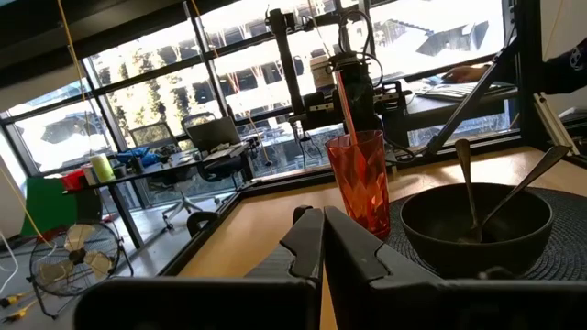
### In the actual world, the surface at [49, 159] is how far from the surface at [144, 67]?
A) 0.92 m
B) 1.80 m
B)

### Give the depth of the surface at [170, 225] relative to the camera.
A) 1.60 m
B) 3.04 m
C) 0.84 m
D) 5.78 m
B)

### distance from camera to the surface at [144, 67]?
A) 3.45 m
B) 2.13 m
C) 9.09 m
D) 5.60 m
A)

### How far is the surface at [435, 45] from me, looking through this camera?
A) 3.01 m
B) 1.41 m
A)

### Guess how far the surface at [34, 70] is from the lens.
A) 1.61 m
B) 3.42 m
C) 2.35 m
D) 4.99 m
B)

### Determine the distance from the surface at [157, 192] to the surface at [46, 52].
A) 1.09 m
B) 0.59 m
C) 2.02 m
D) 3.73 m
C)

### The surface at [34, 70] is how far from the surface at [170, 225]?
A) 1.68 m
B) 2.50 m
C) 3.70 m
B)

